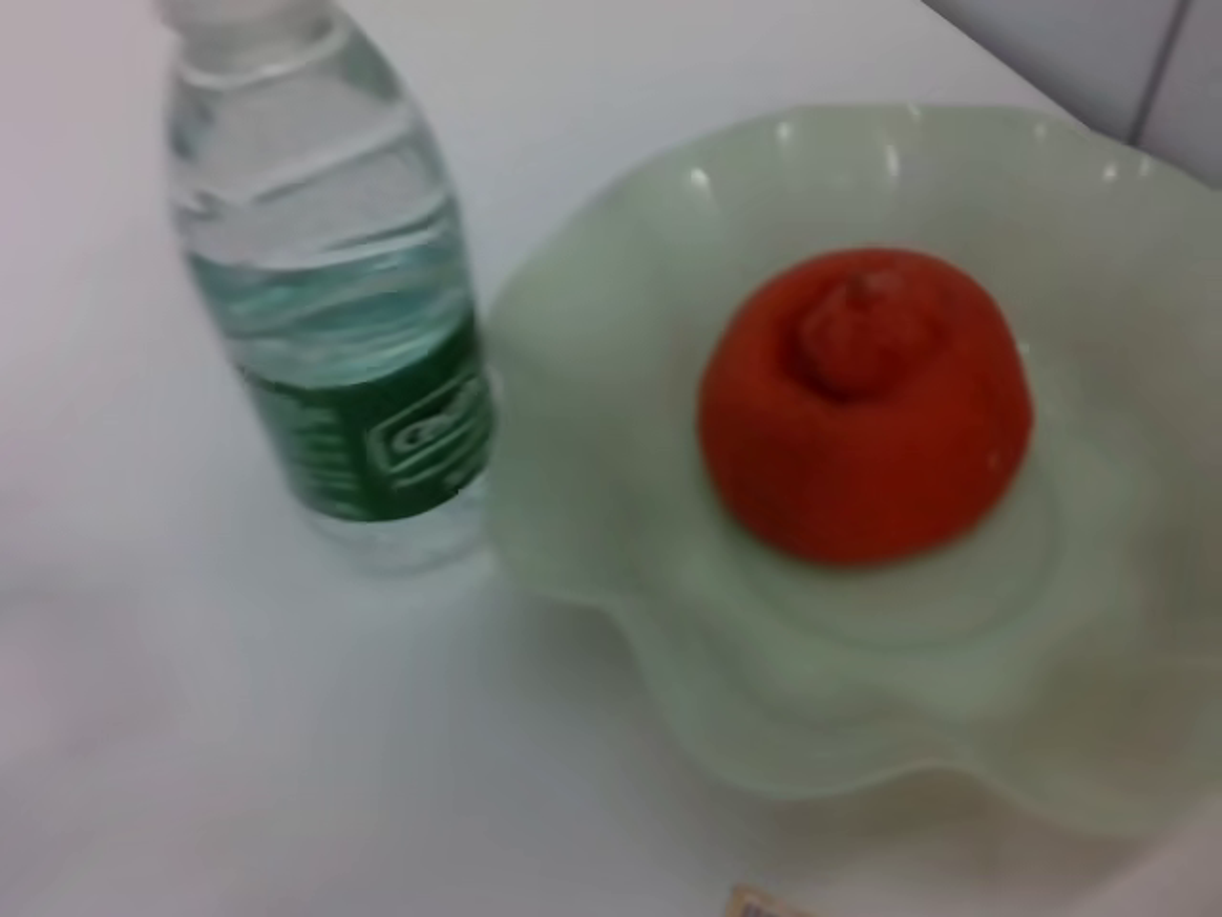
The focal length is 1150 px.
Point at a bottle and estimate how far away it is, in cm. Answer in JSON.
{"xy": [346, 308], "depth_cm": 24.0}
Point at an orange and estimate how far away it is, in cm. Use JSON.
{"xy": [863, 405], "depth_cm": 27.8}
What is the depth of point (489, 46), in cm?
46.9
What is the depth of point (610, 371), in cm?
31.5
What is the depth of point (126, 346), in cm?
37.7
